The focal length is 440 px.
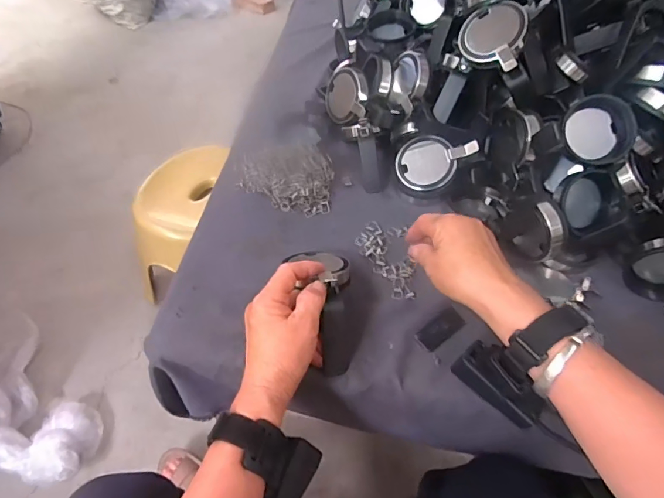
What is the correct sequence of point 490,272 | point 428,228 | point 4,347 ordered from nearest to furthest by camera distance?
point 490,272
point 428,228
point 4,347

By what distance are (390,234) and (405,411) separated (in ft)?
0.66

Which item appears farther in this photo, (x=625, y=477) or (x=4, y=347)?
(x=4, y=347)

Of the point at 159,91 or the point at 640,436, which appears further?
the point at 159,91

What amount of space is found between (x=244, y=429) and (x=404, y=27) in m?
0.58

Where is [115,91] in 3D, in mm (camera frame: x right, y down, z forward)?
(-803, -583, 1565)

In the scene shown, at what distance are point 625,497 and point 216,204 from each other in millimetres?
465

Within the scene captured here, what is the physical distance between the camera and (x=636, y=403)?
0.30m

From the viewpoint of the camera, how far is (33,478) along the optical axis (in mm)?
707

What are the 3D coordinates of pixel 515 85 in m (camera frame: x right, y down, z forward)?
(0.196, -0.177, 0.491)

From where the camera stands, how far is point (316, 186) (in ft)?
1.80

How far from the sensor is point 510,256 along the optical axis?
512 mm

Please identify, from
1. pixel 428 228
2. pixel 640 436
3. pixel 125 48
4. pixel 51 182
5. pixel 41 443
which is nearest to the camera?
pixel 640 436

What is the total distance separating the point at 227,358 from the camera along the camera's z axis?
419mm

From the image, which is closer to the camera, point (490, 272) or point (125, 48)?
point (490, 272)

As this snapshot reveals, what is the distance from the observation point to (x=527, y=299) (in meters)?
0.35

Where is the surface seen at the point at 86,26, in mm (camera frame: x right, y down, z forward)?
(-1093, -991, 1867)

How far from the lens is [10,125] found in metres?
1.42

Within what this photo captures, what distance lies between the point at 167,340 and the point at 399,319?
0.759 feet

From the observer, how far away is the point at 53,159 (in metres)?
1.32

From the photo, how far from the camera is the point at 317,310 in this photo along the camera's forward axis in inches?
14.62

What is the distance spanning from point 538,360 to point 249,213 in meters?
0.34

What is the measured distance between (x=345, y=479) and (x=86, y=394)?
0.55 metres
